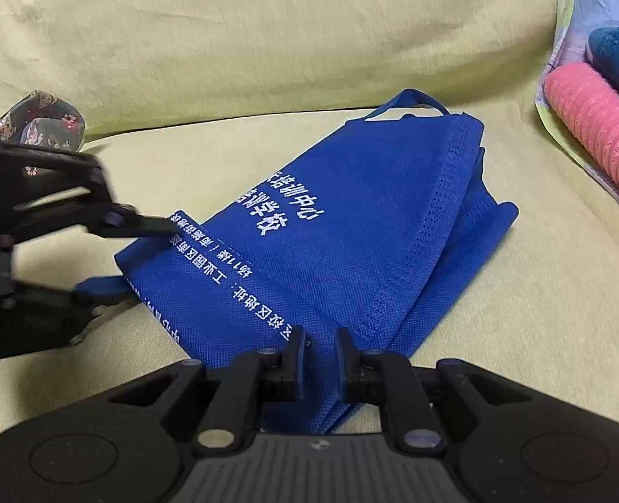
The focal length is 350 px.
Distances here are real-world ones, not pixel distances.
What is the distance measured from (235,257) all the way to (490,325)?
16.1cm

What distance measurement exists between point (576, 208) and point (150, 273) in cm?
38.4

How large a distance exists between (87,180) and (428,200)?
7.71 inches

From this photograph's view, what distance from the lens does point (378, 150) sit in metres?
0.238

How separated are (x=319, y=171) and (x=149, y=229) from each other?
0.433 feet

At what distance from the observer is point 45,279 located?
26.3cm

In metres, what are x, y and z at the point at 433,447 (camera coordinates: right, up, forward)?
(0.022, -0.035, 0.053)

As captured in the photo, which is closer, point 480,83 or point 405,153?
point 405,153

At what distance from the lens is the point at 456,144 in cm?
22.3

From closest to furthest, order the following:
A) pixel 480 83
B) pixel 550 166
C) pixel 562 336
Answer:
pixel 562 336, pixel 550 166, pixel 480 83

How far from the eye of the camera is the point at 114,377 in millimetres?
183

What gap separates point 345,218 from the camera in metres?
0.225

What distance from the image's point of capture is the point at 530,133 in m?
0.430

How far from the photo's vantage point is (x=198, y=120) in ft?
1.710

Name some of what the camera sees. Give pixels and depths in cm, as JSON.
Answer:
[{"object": "blue non-woven shopping bag", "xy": [349, 242], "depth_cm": 21.4}, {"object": "yellow-green sofa seat", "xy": [539, 328], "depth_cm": 17.8}, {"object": "pink ribbed roll", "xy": [618, 164], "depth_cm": 26.7}, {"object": "floral pouch", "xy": [39, 116], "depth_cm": 36.3}]

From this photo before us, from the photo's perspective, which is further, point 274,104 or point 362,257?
point 274,104

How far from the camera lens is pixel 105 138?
1.741ft

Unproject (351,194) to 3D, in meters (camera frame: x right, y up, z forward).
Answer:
(0.028, 0.038, 0.231)
